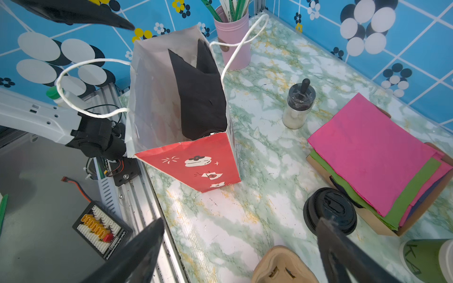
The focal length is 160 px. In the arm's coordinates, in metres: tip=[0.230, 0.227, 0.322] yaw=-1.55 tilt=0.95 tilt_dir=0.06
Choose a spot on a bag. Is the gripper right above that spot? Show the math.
Bag: pixel (196, 166)
Where the gripper would land: (246, 225)
Offset right in the image ≈ -0.073 m
Offset up in the image ≈ 0.079 m
Image right, in the arm's axes = (cos(yaw), sin(yaw)) = (cos(-1.55), sin(-1.55)) = (0.021, -1.000)
Image up, in the arm's axes = (-sin(yaw), cos(yaw)) = (1.000, 0.021)
Move = offset right × image right + offset up × image up = -0.073 × (0.021, -1.000) + 0.079 × (1.000, 0.021) = (0.077, 0.075) m
Goal = tip + move = (0.230, 0.227) + (0.077, 0.075) = (0.307, 0.302) m
Length of the move = √(0.077² + 0.075²) = 0.107 m
Lined up (within 0.02 m)? 0.107 ≥ 0.02, so no
